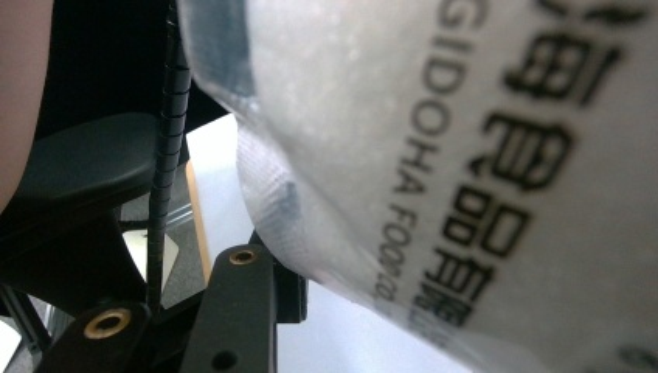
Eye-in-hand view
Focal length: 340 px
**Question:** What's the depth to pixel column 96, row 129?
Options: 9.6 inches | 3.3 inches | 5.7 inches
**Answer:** 9.6 inches

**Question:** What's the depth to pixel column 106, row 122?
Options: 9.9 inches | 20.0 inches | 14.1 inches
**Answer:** 9.9 inches

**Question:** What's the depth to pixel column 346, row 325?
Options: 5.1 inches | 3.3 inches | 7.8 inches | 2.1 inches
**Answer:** 7.8 inches

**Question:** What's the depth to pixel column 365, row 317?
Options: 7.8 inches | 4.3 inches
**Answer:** 7.8 inches

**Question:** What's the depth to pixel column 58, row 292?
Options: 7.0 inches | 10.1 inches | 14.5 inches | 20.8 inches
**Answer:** 10.1 inches

